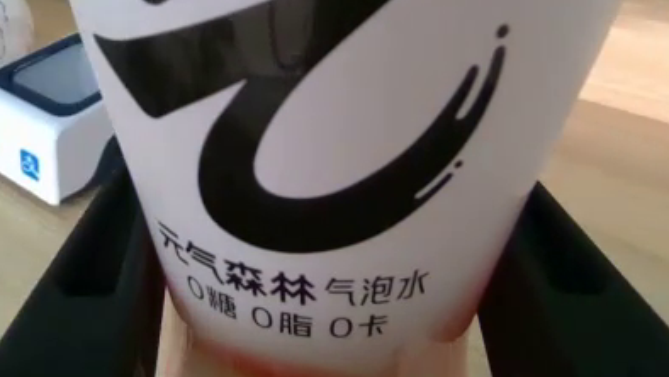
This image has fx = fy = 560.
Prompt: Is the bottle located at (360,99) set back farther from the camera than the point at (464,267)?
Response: no

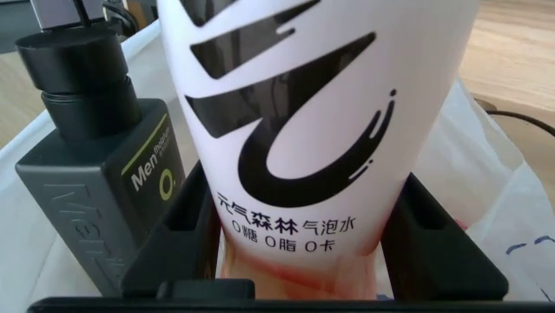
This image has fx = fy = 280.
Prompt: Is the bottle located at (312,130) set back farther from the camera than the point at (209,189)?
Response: no

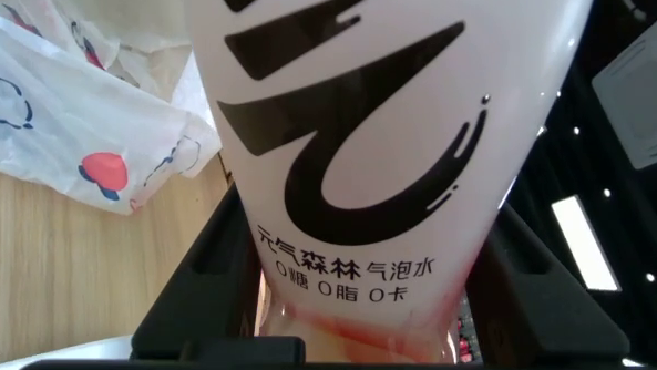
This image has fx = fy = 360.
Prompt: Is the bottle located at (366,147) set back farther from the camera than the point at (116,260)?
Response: no

